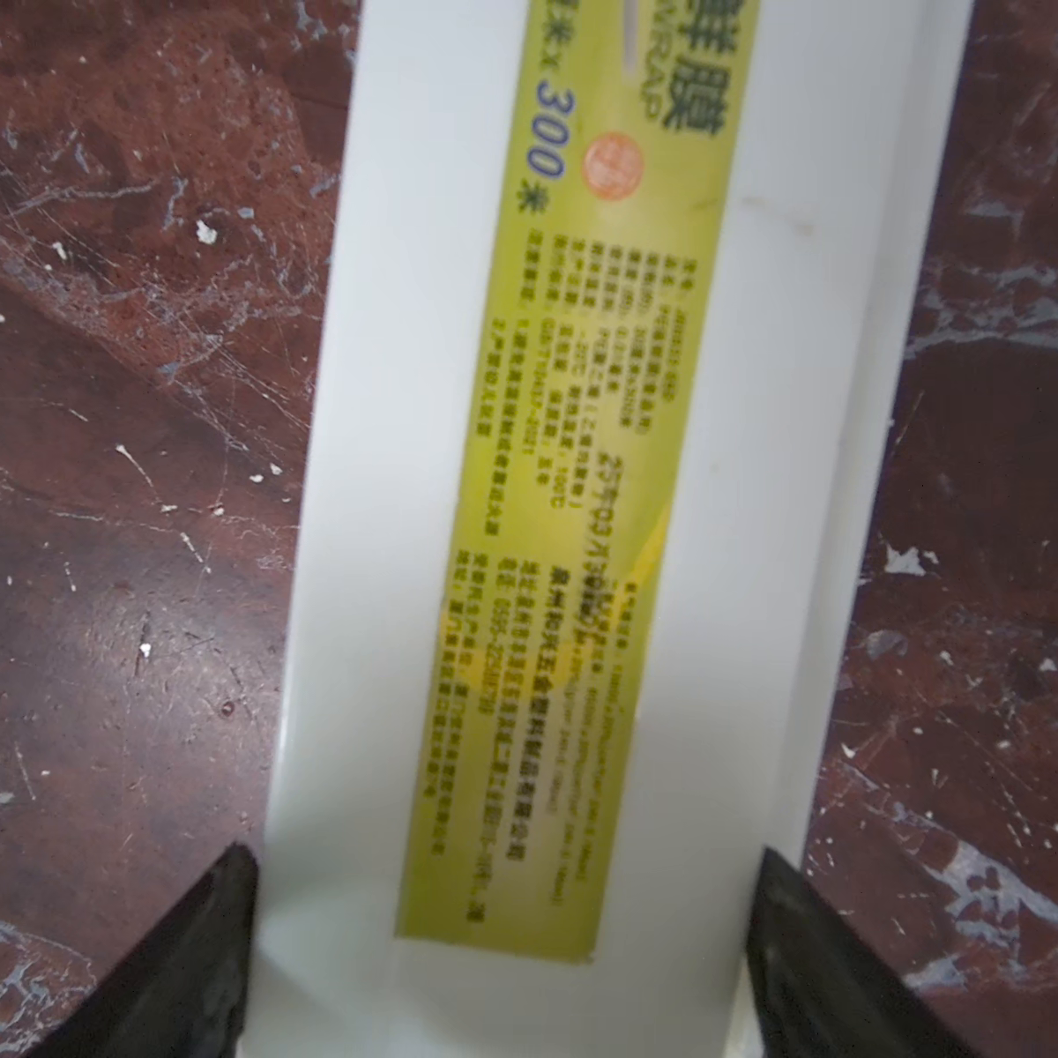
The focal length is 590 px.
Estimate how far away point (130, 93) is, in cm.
16.7
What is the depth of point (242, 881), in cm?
8.5
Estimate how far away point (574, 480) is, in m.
0.081
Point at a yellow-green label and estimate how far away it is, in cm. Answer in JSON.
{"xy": [628, 112], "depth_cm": 7.8}
